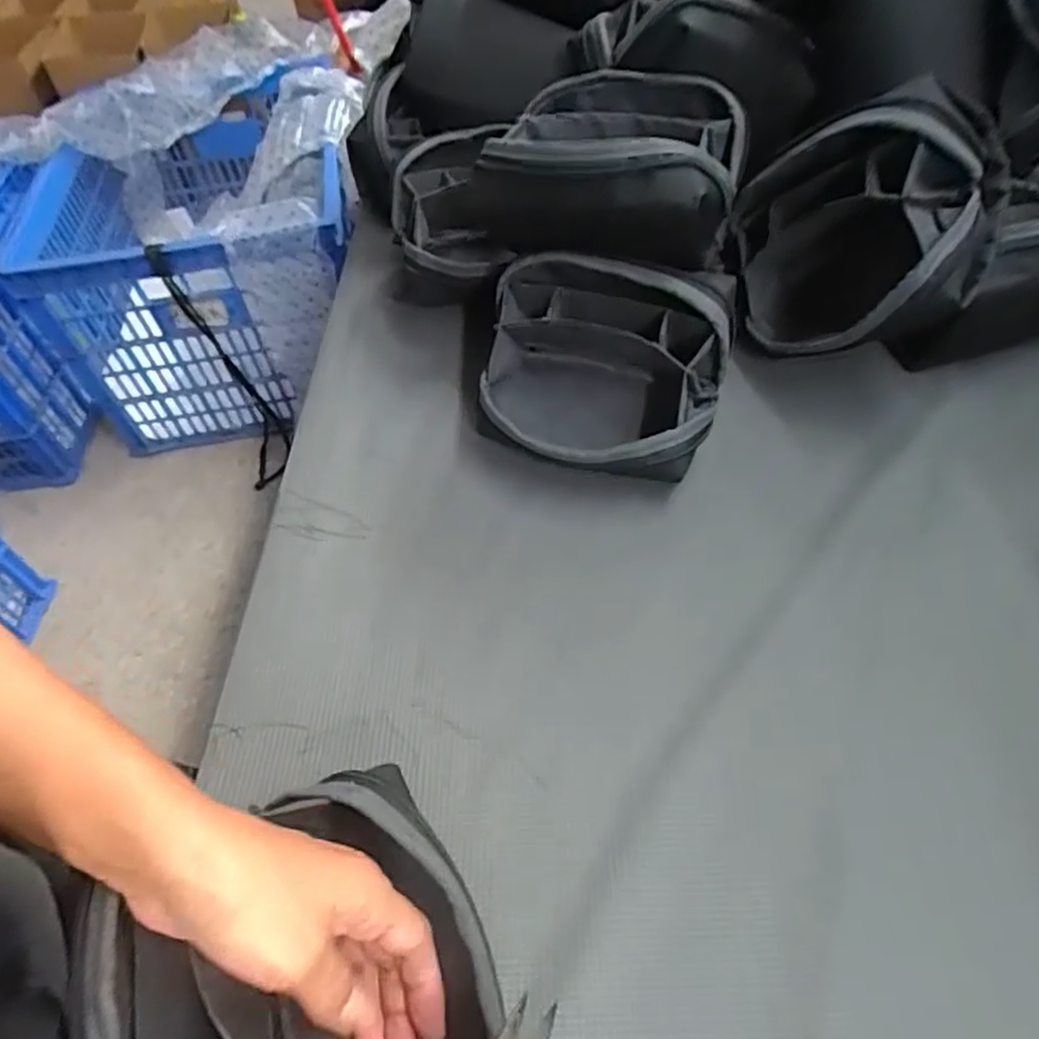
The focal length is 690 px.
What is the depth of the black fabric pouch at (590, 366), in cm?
48.2
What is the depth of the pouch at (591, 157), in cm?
48.0
